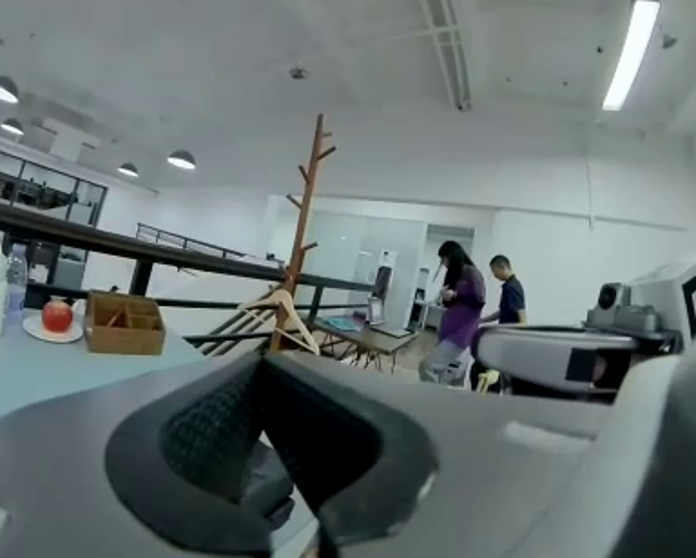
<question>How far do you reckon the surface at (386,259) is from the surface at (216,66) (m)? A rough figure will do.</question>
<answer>about 3.8 m</answer>
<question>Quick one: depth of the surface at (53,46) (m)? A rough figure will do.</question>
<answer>about 1.5 m</answer>
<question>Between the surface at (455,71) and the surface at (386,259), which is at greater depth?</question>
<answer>the surface at (386,259)</answer>
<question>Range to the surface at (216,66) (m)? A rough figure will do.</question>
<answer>about 2.9 m</answer>
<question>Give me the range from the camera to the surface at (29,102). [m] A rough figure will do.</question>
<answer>about 2.4 m</answer>
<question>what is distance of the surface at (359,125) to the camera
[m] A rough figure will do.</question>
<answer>about 3.9 m</answer>
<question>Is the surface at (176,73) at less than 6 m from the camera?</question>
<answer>yes</answer>
